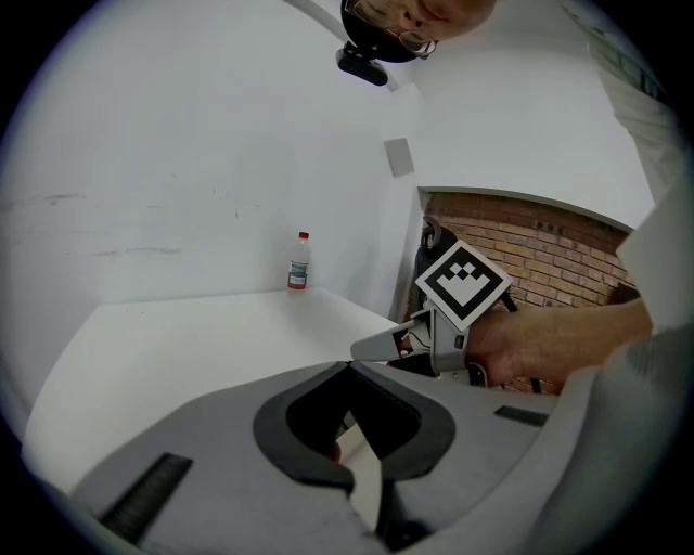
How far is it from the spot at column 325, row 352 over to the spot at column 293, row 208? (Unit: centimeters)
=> 52 cm.
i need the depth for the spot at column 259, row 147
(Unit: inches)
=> 17 in.
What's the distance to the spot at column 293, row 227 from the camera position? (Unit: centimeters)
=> 61 cm.
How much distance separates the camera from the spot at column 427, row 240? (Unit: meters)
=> 0.74 m.
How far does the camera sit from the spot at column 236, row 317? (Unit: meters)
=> 0.37 m.
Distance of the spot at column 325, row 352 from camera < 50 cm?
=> Yes.
